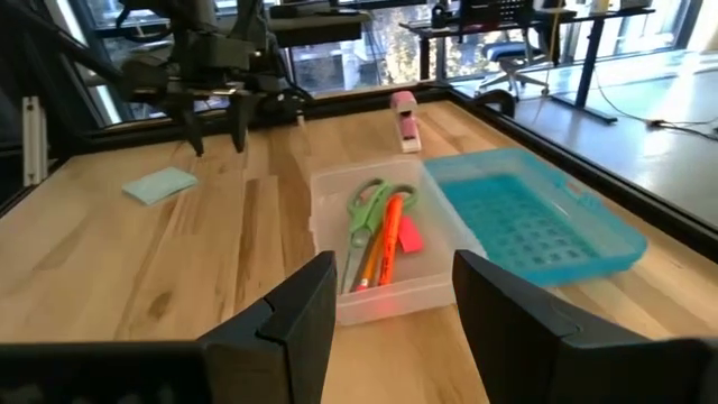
Tell me the sideways offset of the green-handled scissors relative to the end effector. In mm, please. Format: JSON Use signs: + is left. Answer: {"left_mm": 11}
How far apart are the fingertips and the orange marker at (x=393, y=217)? In mm, please. Format: JSON Answer: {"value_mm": 253}
What is the depth gap between the gripper fingertips and the green-handled scissors, along the approach direction only? In mm, please. Format: JSON Answer: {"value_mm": 267}
